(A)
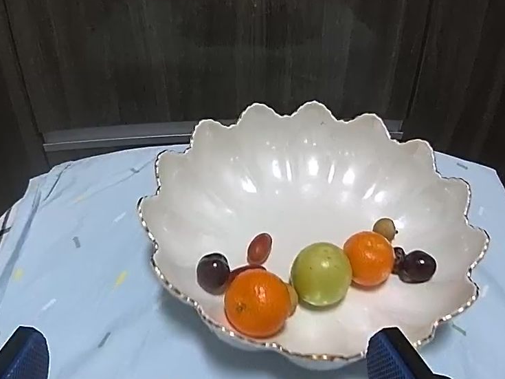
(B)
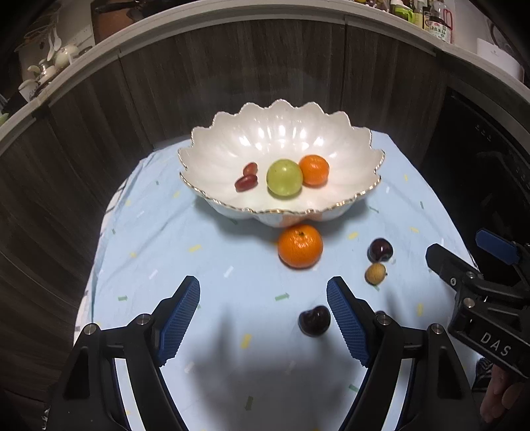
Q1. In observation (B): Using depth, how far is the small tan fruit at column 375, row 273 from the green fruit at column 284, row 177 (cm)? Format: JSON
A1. {"result_cm": 15.5}

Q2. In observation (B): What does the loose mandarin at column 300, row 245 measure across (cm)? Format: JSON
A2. {"result_cm": 4.8}

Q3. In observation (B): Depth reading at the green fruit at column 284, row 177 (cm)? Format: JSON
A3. {"result_cm": 24.8}

